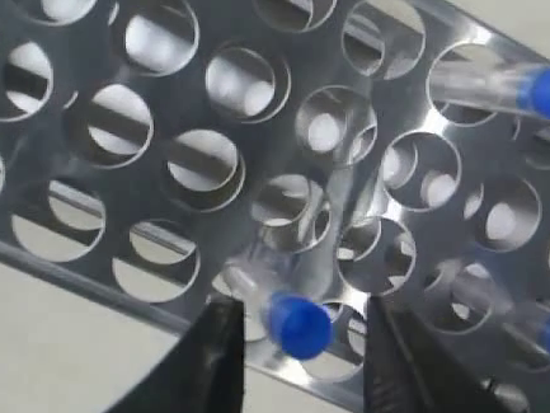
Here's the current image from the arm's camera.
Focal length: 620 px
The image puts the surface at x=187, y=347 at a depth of 96 millimeters.
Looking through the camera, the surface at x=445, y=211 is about 170 millimeters away.
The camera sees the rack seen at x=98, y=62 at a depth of 152 millimeters.
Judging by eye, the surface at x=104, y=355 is 251 millimeters from the camera.
